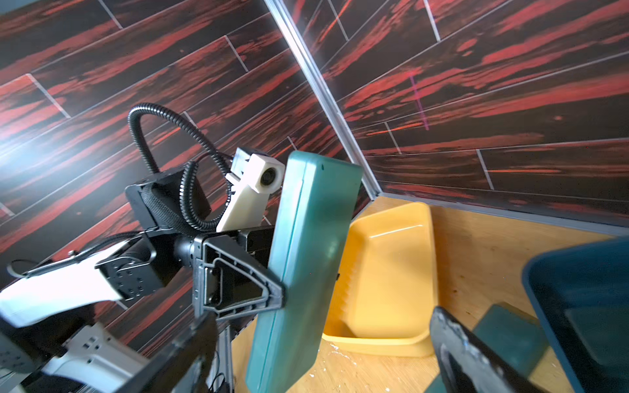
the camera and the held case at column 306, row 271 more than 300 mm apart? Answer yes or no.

No

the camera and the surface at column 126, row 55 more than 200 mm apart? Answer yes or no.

Yes

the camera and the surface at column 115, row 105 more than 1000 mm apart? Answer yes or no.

No

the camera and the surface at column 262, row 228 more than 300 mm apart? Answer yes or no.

No

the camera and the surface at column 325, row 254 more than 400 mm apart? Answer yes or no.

No

